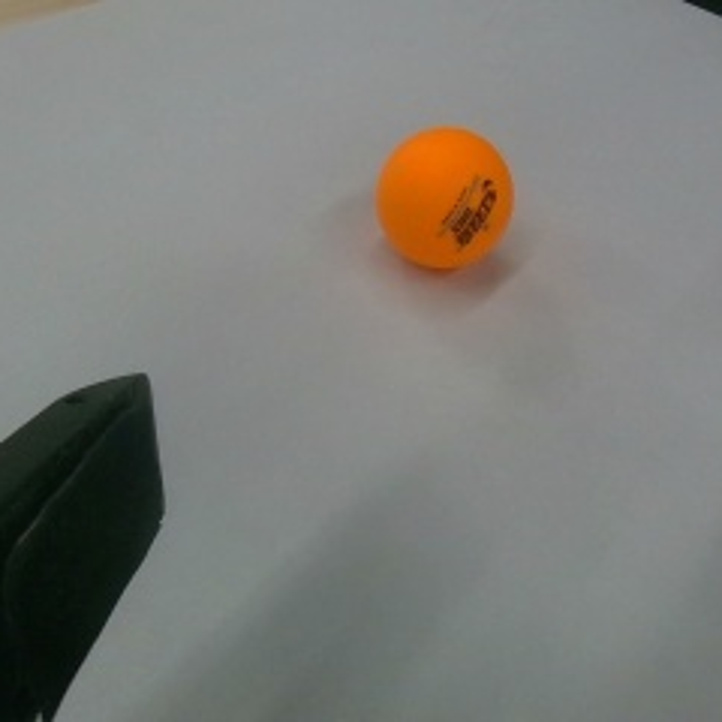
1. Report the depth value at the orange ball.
17.4 centimetres
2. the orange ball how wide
3.9 centimetres
